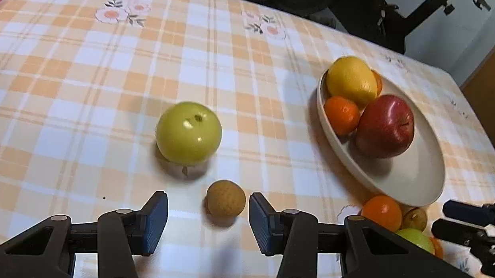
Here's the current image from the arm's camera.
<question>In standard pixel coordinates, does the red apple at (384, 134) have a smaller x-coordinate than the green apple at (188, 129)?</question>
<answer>no</answer>
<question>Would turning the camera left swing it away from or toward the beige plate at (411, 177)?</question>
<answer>away from</answer>
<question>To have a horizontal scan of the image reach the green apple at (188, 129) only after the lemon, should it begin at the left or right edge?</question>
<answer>right</answer>
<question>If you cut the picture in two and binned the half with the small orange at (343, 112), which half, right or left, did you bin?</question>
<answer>right</answer>
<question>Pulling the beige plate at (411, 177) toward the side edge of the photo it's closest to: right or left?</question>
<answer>right</answer>
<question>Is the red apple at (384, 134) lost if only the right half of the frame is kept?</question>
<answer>no</answer>
